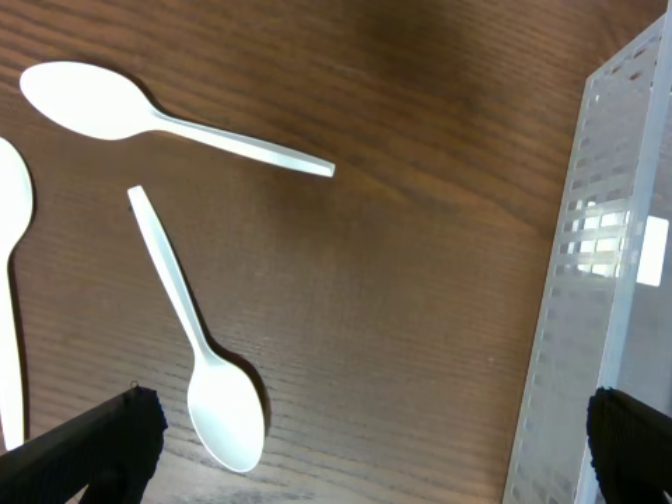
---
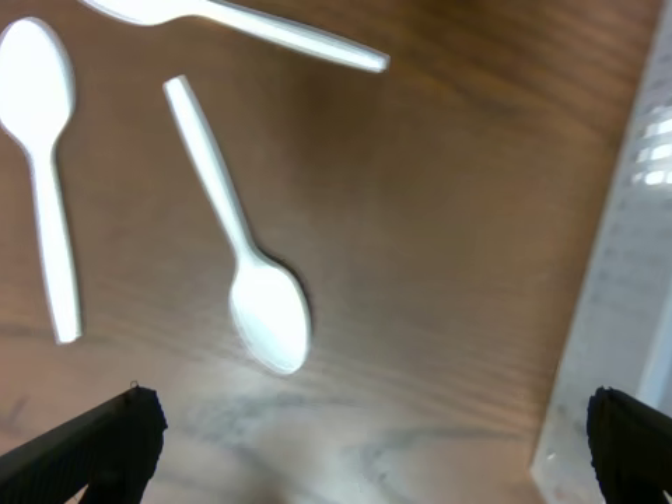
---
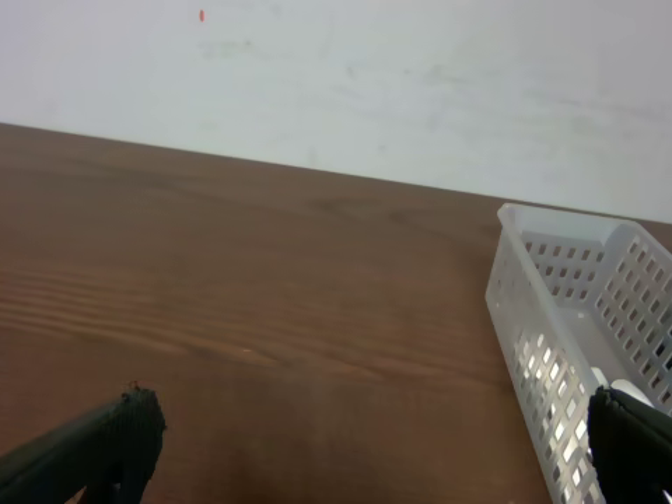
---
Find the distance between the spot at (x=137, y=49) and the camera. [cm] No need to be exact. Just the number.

56

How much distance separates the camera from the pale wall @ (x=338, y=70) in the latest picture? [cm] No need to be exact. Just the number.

55

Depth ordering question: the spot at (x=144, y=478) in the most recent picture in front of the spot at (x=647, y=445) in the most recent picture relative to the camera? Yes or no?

no

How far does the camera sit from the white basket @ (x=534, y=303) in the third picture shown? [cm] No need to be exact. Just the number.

29

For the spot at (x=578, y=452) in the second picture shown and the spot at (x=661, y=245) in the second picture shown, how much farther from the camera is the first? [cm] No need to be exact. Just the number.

4

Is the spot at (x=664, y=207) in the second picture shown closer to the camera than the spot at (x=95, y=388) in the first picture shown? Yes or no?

yes

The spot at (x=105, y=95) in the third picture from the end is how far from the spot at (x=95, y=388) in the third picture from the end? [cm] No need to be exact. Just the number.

16

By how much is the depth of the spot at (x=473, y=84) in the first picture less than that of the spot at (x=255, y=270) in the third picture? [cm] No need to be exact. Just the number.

13

